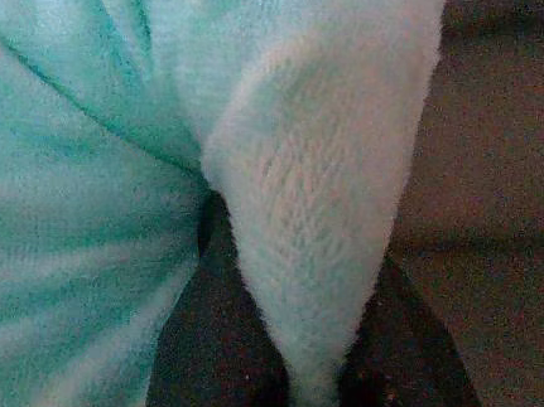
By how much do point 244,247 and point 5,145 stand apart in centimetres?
5.0

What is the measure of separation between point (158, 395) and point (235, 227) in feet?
0.073

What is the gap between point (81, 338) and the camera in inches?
3.30

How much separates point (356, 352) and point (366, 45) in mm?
36

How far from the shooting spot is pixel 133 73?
8.7 cm

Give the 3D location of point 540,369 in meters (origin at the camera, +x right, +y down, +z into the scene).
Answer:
(0.221, 0.137, 0.444)

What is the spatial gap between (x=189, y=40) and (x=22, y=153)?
0.038m

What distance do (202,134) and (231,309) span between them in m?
0.029

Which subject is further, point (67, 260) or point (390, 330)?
point (67, 260)

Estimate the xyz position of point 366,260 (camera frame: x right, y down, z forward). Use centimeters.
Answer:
(1.1, 0.7, 6.2)

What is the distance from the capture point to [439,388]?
0.204 feet

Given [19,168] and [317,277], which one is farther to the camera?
[19,168]

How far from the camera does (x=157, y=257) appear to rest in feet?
0.309

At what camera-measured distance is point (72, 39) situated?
8.6cm

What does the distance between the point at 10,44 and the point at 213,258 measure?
5.8cm

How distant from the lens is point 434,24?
72 millimetres

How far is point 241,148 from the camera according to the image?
63 mm

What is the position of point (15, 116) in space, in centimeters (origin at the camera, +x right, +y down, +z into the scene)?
(-4.5, -1.5, 8.6)

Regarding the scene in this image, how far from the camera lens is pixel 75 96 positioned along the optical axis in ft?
0.293

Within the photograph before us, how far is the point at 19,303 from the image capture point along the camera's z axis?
0.081m
